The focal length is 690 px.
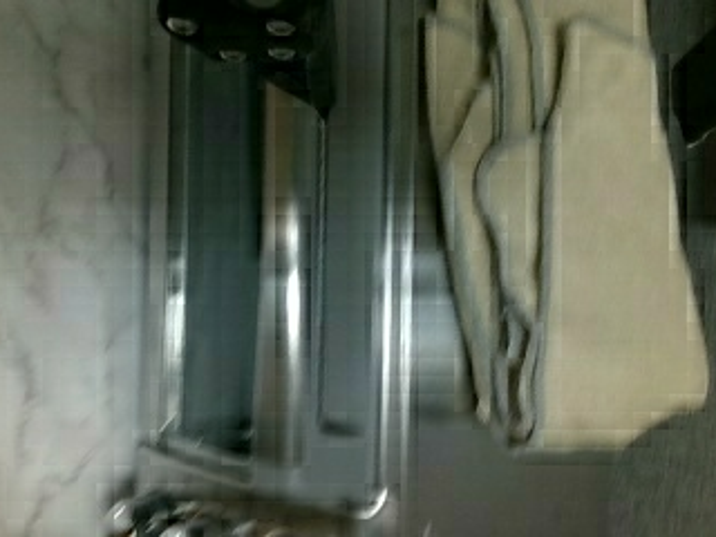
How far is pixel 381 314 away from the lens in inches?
11.96

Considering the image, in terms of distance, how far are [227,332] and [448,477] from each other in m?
0.170

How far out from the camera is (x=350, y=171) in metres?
0.304

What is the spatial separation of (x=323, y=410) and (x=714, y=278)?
304mm

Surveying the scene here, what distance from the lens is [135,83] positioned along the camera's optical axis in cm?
44.5

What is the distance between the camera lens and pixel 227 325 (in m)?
0.425

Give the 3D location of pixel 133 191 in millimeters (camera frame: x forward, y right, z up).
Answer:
(446, -144, 50)

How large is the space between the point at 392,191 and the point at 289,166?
0.065 meters

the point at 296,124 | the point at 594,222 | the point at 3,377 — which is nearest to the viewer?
the point at 296,124

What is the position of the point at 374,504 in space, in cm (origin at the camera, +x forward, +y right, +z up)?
(30.1, 0.7, -10.2)

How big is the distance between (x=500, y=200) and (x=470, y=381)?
3.62 inches

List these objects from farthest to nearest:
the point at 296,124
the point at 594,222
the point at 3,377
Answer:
the point at 3,377, the point at 594,222, the point at 296,124

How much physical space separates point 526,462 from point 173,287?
0.225m

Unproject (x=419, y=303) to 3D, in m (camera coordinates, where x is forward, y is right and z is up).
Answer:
(0.313, 0.028, -0.016)

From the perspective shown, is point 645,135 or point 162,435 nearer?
point 645,135

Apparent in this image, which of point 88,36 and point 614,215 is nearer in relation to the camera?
point 614,215

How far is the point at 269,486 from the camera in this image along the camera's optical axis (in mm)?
258

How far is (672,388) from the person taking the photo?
31.4 cm

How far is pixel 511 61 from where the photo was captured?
11.94 inches

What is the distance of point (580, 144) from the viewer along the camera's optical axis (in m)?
0.305

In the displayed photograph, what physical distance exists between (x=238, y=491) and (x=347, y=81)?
20.3 cm

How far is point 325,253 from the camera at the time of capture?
1.007 feet
